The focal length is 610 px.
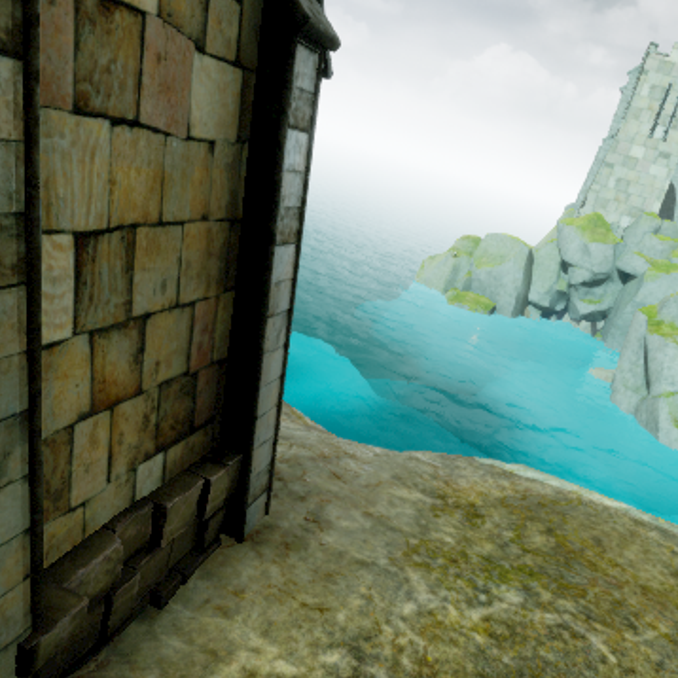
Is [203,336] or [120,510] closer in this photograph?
[120,510]

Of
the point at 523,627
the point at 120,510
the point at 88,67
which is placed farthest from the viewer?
the point at 523,627

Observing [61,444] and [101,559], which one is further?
[101,559]

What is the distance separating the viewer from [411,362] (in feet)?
144

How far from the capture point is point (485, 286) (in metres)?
45.5

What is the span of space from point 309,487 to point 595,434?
2403cm

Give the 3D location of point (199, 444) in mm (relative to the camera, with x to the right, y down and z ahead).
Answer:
(-1504, 1180, 6831)

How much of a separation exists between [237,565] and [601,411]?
2916 cm

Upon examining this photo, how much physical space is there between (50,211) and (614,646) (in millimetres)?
7633

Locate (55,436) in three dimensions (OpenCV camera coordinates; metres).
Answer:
(-2.09, 0.75, 4.74)

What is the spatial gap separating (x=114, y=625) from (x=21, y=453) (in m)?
2.58

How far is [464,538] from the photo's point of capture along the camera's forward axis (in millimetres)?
8947

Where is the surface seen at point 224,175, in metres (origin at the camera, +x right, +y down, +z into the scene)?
(-1.07, -1.56, 6.04)

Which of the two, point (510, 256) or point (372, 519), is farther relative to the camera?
point (510, 256)

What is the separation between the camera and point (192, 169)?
554 centimetres

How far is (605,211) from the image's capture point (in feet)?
150

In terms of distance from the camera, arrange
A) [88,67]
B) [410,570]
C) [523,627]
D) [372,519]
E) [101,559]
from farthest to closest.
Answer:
[372,519]
[410,570]
[523,627]
[101,559]
[88,67]

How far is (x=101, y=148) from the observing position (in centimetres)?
451

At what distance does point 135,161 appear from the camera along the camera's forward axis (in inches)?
191

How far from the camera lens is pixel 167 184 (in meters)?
5.28

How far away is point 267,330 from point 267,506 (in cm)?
257

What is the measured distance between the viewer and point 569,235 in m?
45.1

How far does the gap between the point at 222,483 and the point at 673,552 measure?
7.71 m
